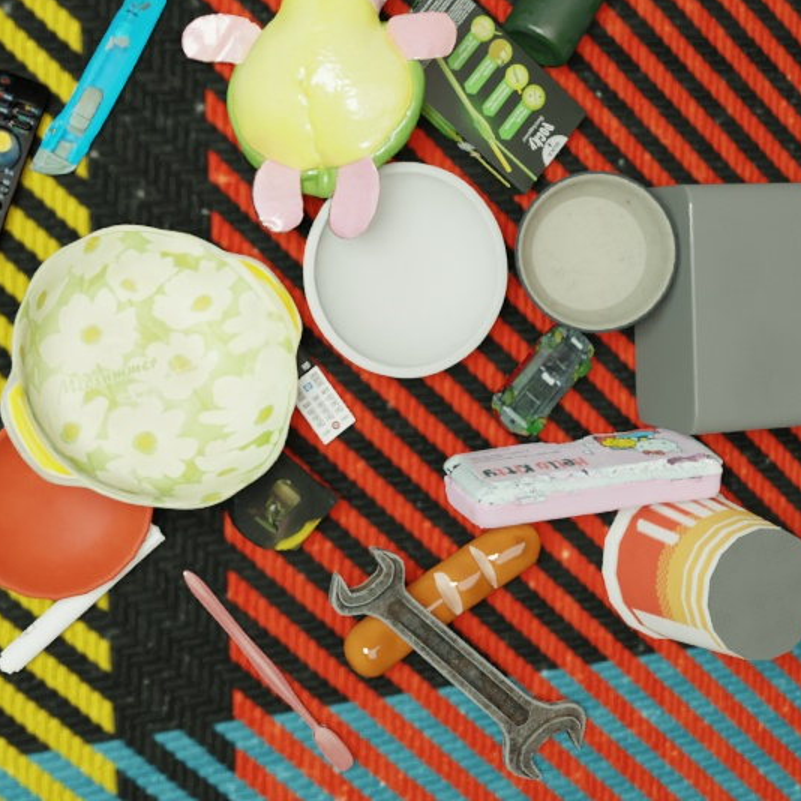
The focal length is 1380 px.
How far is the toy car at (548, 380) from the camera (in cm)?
101.4
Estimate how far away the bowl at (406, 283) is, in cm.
97.3
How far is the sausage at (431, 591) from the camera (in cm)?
98.6
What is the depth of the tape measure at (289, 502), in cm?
94.7
